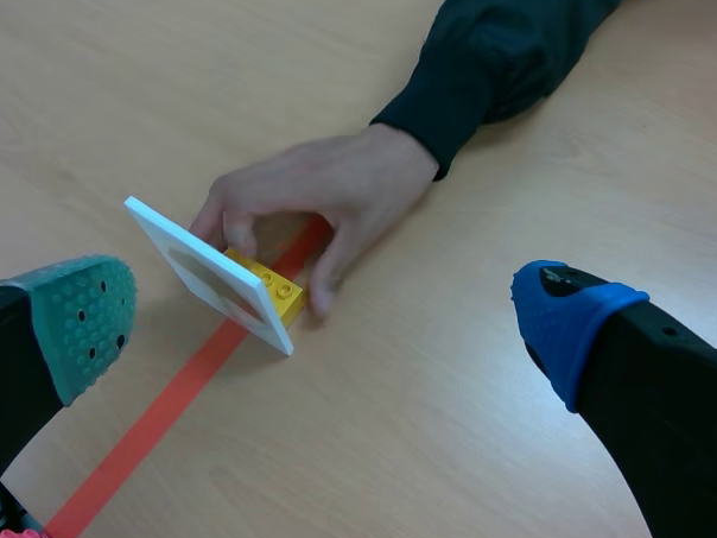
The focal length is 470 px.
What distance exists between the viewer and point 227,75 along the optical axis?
437 mm

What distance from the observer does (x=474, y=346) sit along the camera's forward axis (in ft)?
0.984

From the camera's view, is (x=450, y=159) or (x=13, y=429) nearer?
(x=13, y=429)

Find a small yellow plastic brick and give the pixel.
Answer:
[272,289]

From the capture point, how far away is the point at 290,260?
337 mm

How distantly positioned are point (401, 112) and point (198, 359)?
211mm

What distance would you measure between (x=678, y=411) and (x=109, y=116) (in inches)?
18.80

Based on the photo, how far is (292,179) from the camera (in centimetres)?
28.2

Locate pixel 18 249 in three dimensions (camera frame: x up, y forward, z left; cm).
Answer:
(1.5, 36.2, 26.5)

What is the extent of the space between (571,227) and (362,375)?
185 millimetres

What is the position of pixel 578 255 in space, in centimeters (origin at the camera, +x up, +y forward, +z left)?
(0.9, 32.3, -15.5)

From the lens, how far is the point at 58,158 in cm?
40.5

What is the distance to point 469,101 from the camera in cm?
31.6

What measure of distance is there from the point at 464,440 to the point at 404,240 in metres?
0.142

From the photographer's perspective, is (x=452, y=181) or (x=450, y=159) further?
(x=452, y=181)

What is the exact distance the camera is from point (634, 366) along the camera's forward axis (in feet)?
0.256

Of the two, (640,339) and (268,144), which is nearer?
(640,339)

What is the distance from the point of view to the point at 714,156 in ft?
1.156
